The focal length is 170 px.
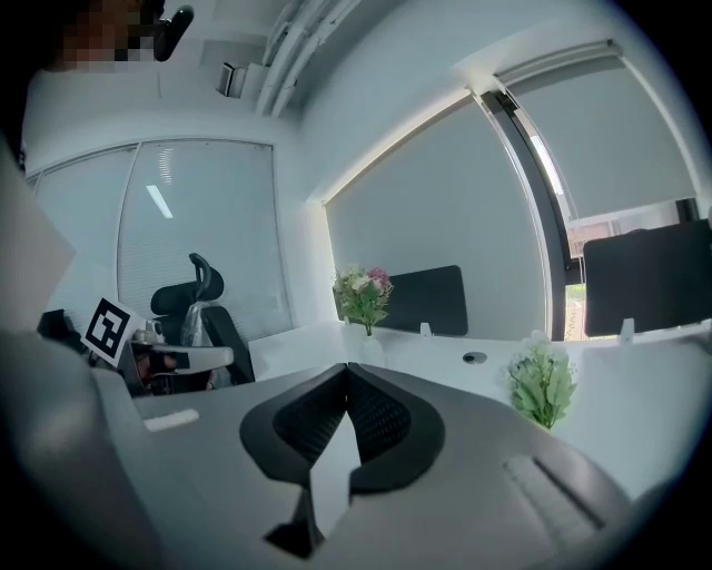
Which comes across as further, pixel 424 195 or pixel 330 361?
pixel 424 195

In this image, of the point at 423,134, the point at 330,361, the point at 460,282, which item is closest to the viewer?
the point at 460,282

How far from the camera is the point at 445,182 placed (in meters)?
0.599

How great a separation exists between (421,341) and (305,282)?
36.68 inches

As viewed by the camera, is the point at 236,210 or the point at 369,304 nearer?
the point at 369,304

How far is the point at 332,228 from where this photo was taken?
1.307 m

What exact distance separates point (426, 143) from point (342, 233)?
784 mm

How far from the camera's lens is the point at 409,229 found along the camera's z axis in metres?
0.778

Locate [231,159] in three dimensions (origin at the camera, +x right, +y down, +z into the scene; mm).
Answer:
(-946, -953, 968)

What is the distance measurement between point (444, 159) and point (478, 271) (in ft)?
1.617

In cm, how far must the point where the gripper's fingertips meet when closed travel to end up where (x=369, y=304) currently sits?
30.2

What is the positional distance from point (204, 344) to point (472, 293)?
1024 millimetres

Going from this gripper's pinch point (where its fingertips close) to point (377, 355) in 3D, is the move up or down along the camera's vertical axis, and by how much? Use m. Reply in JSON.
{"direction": "down", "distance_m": 0.132}

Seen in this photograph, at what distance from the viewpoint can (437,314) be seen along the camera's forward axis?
1.797ft

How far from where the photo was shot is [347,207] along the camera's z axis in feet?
3.689

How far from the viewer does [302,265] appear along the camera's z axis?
1.241 m

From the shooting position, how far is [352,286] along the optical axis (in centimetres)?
41.1

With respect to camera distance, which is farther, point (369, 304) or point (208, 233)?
point (208, 233)

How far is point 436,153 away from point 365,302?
73.4cm

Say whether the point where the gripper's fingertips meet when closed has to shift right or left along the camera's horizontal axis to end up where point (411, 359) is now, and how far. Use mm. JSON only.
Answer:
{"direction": "right", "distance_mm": 180}

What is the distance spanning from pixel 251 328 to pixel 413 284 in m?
1.035

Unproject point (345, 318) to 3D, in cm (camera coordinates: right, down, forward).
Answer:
(-4.7, 22.9, 101.5)

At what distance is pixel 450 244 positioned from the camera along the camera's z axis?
636 millimetres

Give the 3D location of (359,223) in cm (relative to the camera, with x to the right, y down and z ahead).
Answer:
(4.3, -37.7, 104.9)

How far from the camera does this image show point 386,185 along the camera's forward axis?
2.752 feet

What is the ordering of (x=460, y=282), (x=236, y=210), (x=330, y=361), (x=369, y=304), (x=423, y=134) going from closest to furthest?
(x=369, y=304), (x=460, y=282), (x=330, y=361), (x=423, y=134), (x=236, y=210)

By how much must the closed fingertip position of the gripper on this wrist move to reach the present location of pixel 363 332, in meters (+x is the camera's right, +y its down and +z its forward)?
(0.058, 0.201, 0.715)
